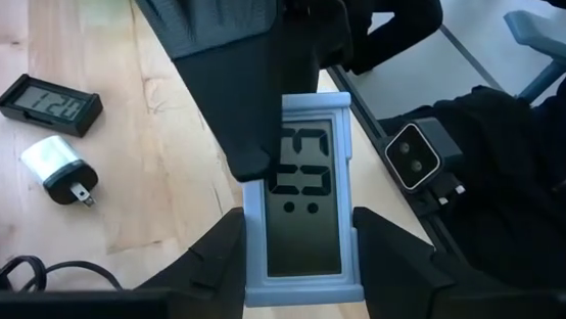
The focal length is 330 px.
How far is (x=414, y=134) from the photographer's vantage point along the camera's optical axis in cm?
26.0

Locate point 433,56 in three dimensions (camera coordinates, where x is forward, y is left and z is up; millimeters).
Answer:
(1958, -880, 601)

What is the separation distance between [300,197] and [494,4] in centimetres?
267.2

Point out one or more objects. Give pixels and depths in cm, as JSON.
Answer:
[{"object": "small pale-blue digital clock", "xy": [300, 200], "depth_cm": 9.7}]

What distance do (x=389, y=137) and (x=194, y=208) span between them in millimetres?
185

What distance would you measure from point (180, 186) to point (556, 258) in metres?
0.585

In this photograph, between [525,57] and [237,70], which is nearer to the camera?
[237,70]

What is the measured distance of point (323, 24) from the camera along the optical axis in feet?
0.463

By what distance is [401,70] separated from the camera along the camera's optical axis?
5.935 ft

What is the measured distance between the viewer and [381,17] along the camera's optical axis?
4.382 ft

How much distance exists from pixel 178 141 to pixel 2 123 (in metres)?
0.129

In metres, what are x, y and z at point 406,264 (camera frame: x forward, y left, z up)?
(0.069, -0.026, -0.022)

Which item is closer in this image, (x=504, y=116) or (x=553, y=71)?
(x=504, y=116)

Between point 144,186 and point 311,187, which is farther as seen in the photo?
point 144,186

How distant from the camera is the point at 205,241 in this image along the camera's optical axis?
0.078 m

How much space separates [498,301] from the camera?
0.150ft

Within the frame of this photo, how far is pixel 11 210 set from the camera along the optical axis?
0.207 metres

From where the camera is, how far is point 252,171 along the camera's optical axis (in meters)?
0.088
